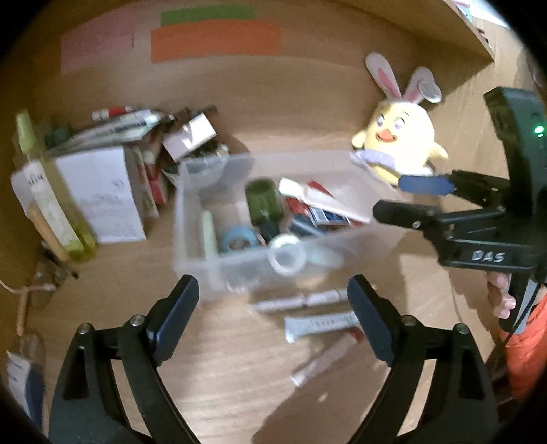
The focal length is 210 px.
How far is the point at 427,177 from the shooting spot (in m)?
0.160

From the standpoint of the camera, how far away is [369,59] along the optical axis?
290 mm

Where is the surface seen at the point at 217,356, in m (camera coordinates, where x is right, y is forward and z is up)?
(-0.051, 0.157, -0.122)

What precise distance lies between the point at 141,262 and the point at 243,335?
0.153m

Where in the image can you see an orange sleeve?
(527,345)

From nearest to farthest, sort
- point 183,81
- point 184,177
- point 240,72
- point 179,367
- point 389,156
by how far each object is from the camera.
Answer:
1. point 179,367
2. point 184,177
3. point 183,81
4. point 240,72
5. point 389,156

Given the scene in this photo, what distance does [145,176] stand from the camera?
23.8 cm

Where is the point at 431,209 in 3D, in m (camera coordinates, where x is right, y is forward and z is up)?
(0.104, 0.110, 0.008)

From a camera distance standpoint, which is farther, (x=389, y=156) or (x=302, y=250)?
(x=389, y=156)

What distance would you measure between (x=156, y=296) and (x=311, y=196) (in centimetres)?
22.0

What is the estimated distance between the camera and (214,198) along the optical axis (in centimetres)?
29.5

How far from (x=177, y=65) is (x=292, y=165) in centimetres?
24.5

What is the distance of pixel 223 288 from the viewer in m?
0.180

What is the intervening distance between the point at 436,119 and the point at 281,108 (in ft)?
1.088

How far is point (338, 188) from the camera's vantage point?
1.157 feet

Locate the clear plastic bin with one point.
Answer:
(191, 218)

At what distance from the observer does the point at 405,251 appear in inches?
10.34

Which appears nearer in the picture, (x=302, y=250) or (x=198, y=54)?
(x=302, y=250)

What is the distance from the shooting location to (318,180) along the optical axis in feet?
1.084
